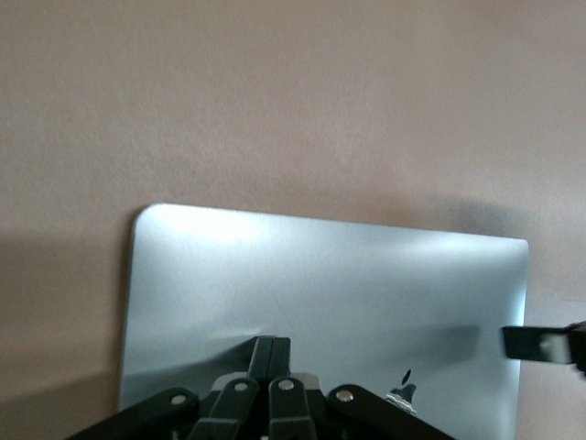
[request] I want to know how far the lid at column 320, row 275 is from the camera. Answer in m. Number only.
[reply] 0.178
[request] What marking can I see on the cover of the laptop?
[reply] an apple-shaped logo
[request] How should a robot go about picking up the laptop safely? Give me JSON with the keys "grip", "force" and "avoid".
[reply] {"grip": "hold it by opposite edges or support it from below", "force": "gentle but firm", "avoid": "pressing on the middle of the cover or scraping its finish"}
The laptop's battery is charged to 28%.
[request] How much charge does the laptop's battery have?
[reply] 28%
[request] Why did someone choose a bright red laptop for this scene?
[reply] The laptop isn't red; it's silver.
